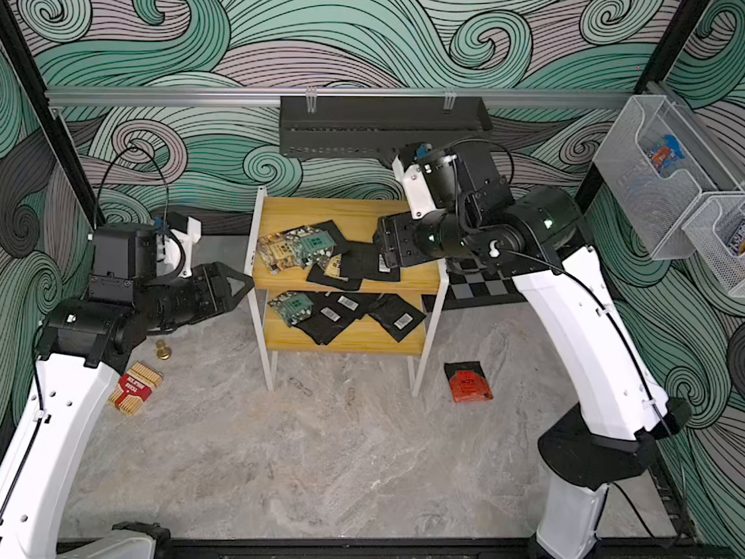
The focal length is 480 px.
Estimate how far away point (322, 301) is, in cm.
89.7
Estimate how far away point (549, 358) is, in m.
1.004
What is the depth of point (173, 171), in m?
1.139
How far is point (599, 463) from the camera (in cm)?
46.6
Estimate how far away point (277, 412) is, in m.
0.938
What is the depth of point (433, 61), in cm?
93.8
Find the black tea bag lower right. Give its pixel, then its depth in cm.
(398, 316), 87.5 cm
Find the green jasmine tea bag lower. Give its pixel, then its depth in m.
(294, 306), 0.886 m
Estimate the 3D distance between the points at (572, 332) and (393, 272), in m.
0.302
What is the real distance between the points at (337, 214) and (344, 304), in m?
0.178
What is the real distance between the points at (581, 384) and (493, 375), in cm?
53.5
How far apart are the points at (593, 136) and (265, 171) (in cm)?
74.0
